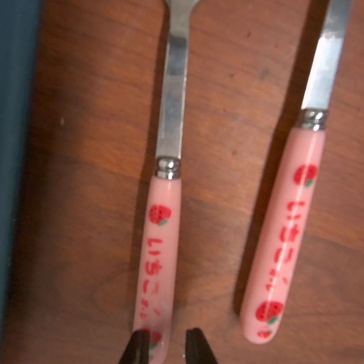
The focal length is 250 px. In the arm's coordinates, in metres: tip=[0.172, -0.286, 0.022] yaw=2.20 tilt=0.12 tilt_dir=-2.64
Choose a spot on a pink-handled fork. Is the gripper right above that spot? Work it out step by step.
Pink-handled fork: at (159, 261)
Where the gripper would land: (170, 334)
Error right in the picture ≈ -0.004 m
Error up in the picture ≈ 0.032 m
Picture right, in the arm's axes = (cos(yaw), sin(yaw)) = (cos(2.20), sin(2.20)) = (-0.589, 0.808)
Picture up, in the arm's axes = (-sin(yaw), cos(yaw)) = (-0.808, -0.589)
Move = error right * picture right + error up * picture up = -0.004 * (-0.589, 0.808) + 0.032 * (-0.808, -0.589) = (-0.024, -0.022) m
New position = tip + move = (0.172, -0.286) + (-0.024, -0.022) = (0.148, -0.308) m
Length of the move = sqrt((-0.024)^2 + (-0.022)^2) = 0.033 m
Lined up (within 0.02 m)? 0.033 >= 0.02, so no
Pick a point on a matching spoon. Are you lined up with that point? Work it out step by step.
Matching spoon: at (164, 235)
Where the gripper would land: (170, 334)
Error right in the picture ≈ -0.002 m
Error up in the picture ≈ 0.040 m
Picture right, in the arm's axes = (cos(yaw), sin(yaw)) = (cos(2.20), sin(2.20)) = (-0.589, 0.808)
Picture up, in the arm's axes = (-sin(yaw), cos(yaw)) = (-0.808, -0.589)
Move = error right * picture right + error up * picture up = -0.002 * (-0.589, 0.808) + 0.040 * (-0.808, -0.589) = (-0.031, -0.025) m
New position = tip + move = (0.172, -0.286) + (-0.031, -0.025) = (0.141, -0.311) m
Length of the move = sqrt((-0.031)^2 + (-0.025)^2) = 0.040 m
Lined up (within 0.02 m)? 0.040 >= 0.02, so no
